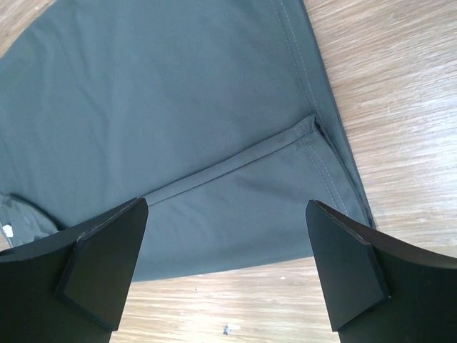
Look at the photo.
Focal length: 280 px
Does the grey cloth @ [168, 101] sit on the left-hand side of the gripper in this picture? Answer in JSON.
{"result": true}
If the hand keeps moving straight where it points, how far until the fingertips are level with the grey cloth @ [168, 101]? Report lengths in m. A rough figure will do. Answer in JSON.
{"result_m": 0.15}
